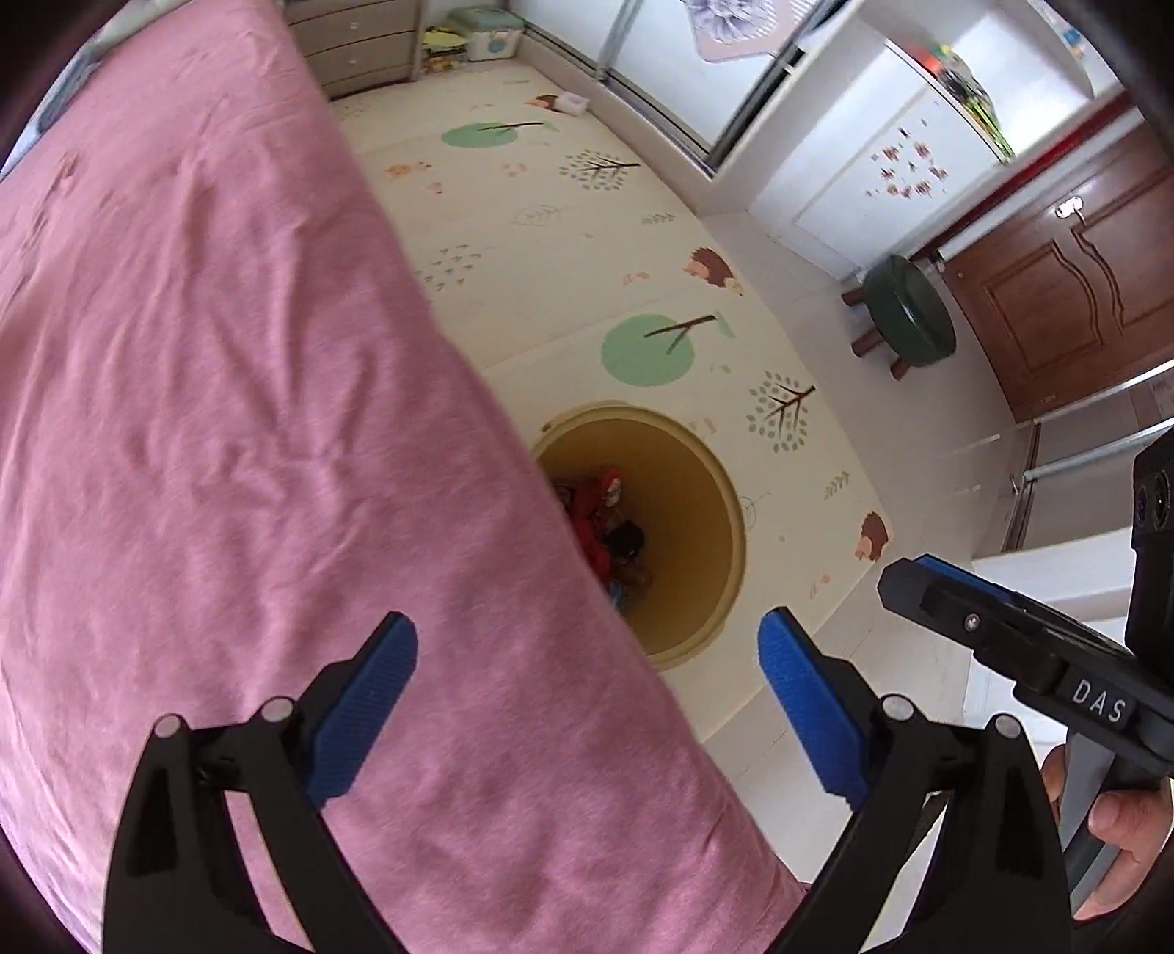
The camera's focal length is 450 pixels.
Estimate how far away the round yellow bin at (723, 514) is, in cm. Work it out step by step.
Actual size: about 28.5 cm
Edge pixels: (599, 406), (720, 629)
Apparent size = sqrt((720 - 599)^2 + (629 - 406)^2) = 254 px
Depth = focal length * actual size / apparent size = 450 * 28.5 / 254 = 50.5 cm
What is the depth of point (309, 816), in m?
0.043
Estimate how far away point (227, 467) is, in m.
0.154
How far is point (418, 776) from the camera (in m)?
0.151
